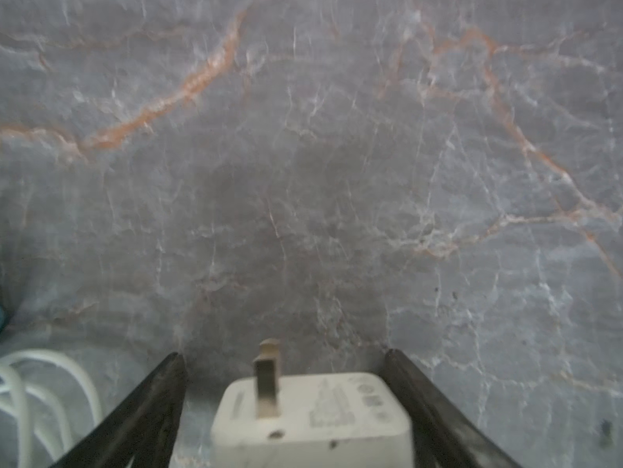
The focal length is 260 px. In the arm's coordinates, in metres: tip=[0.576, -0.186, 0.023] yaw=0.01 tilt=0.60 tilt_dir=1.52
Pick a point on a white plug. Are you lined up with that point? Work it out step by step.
White plug: at (311, 417)
Spot straight below the gripper: (284, 370)
Error right in the picture ≈ 0.006 m
Error up in the picture ≈ -0.002 m
Picture right, in the arm's axes = (cos(yaw), sin(yaw)) = (cos(0.01), sin(0.01)) = (1.000, 0.010)
Picture up, in the arm's axes = (-sin(yaw), cos(yaw)) = (-0.010, 1.000)
Move = error right * picture right + error up * picture up = 0.006 * (1.000, 0.010) + (-0.002) * (-0.010, 1.000) = (0.006, -0.002) m
Target = tip + move = (0.576, -0.186) + (0.006, -0.002) = (0.582, -0.188) m
Distance to move = sqrt(0.006^2 + (-0.002)^2) = 0.006 m
Lined up (within 0.02 m)? 0.006 < 0.02, so yes
